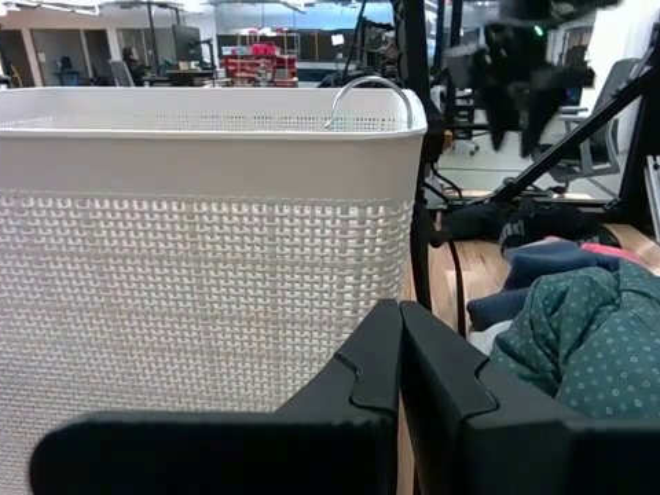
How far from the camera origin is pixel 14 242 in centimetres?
20.6

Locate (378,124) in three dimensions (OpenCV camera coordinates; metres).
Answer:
(0.044, -0.110, 0.396)

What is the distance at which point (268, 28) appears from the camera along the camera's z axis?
447.8 cm

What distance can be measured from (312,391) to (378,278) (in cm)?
13.0

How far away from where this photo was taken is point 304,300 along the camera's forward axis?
0.659 feet

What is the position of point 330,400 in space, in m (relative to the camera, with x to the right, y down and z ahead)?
(0.000, 0.021, 0.061)

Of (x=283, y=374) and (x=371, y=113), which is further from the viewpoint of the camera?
(x=371, y=113)

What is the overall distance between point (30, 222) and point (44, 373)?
0.09 m

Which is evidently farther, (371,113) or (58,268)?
(371,113)

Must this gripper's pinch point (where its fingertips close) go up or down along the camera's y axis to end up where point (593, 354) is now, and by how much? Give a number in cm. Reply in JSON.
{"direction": "down", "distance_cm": 5.2}

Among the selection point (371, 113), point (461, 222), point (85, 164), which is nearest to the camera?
point (85, 164)

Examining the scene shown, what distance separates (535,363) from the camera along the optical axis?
361mm

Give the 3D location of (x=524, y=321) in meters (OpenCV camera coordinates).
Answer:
(0.180, 0.068, 0.399)

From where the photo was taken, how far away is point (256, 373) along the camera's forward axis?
0.23 m

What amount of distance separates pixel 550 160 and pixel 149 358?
39.22 inches

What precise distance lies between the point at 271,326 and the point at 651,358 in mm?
242

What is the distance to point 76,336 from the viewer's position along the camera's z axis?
0.23 metres

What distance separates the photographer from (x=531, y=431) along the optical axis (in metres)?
0.04

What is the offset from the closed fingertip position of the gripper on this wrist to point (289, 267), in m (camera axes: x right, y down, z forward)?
(-0.034, -0.011, 0.085)

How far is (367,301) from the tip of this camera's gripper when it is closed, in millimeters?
89

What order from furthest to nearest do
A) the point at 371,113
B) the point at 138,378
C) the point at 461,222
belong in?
the point at 461,222 > the point at 371,113 > the point at 138,378

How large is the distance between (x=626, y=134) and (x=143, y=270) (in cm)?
107.6

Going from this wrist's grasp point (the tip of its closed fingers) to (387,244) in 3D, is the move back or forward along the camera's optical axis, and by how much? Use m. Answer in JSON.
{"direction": "forward", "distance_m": 0.076}

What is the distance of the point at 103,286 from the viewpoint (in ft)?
0.70

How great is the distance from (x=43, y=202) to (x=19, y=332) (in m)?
0.08

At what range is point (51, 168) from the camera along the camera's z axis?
18.5 cm

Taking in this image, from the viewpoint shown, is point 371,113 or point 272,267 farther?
point 371,113
